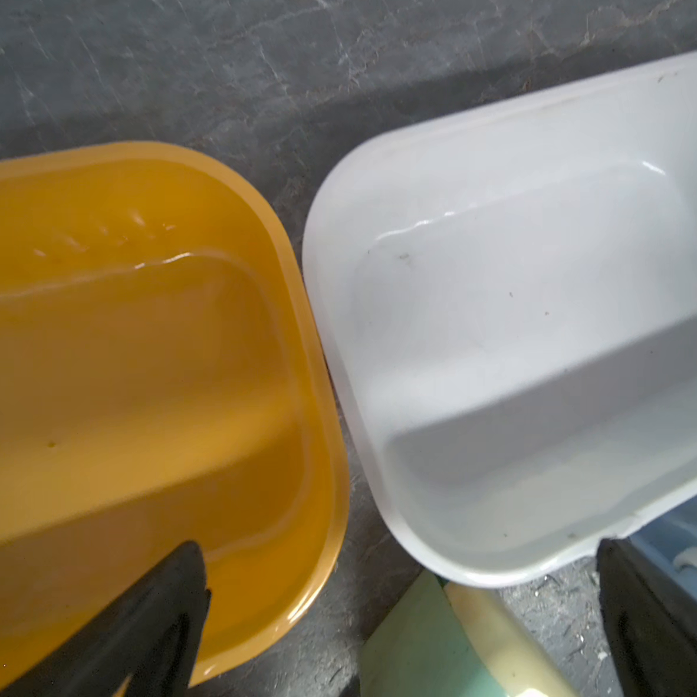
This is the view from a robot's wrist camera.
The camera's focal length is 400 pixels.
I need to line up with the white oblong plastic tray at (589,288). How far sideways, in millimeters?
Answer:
112 right
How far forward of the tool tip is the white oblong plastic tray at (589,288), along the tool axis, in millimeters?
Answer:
154
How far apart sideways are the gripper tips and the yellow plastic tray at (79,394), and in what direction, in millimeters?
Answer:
143 left
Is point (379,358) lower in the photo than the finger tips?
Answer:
no
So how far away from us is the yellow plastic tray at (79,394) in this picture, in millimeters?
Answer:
178
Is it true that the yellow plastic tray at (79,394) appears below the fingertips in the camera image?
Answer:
no
